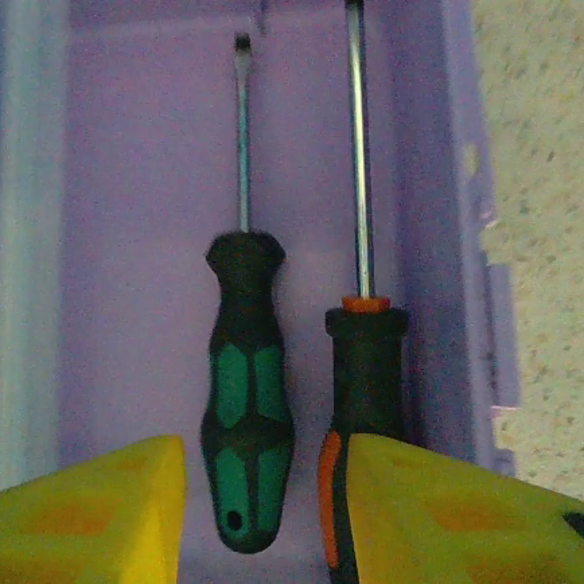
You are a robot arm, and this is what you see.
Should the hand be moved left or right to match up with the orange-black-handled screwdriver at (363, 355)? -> Relative to the end effector, the orange-black-handled screwdriver at (363, 355) falls on the right.
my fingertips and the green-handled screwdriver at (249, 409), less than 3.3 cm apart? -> No
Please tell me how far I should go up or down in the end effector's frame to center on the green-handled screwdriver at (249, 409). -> For the arm to point straight at the green-handled screwdriver at (249, 409), its up/down shift in the gripper frame is 3.7 cm down.
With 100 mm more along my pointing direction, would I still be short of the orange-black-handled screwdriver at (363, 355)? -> No
